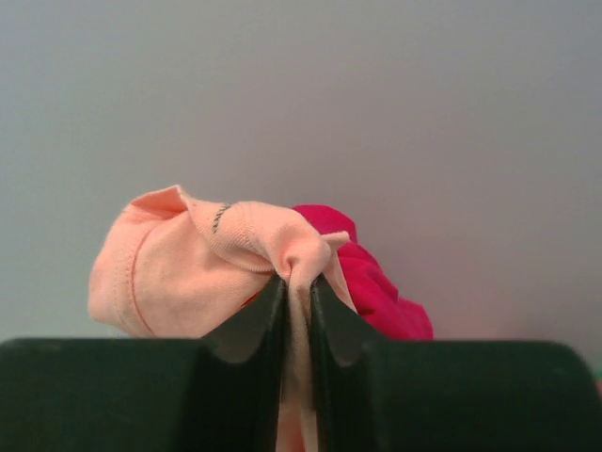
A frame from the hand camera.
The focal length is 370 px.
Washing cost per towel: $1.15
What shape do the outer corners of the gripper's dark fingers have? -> The outer corners are rounded.
Need the camera-distance difference: the point at column 403, row 172 minus the point at column 414, row 28. (in centimetres) No need to be exact. -> 6 centimetres
How far do you reckon the point at column 414, row 28 is from the point at column 403, row 172 (centimetres)? No need to be exact. -> 9 centimetres
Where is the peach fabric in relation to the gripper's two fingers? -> Pinched between them
Is the gap between the camera and the point at column 237, row 129 smaller than 10 centimetres? -> no
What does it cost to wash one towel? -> It costs $1.15 to wash one towel.
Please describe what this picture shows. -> A dark two-fingered gripper is pinching soft fabric, with peach and bright pink material seen against a plain grey background.
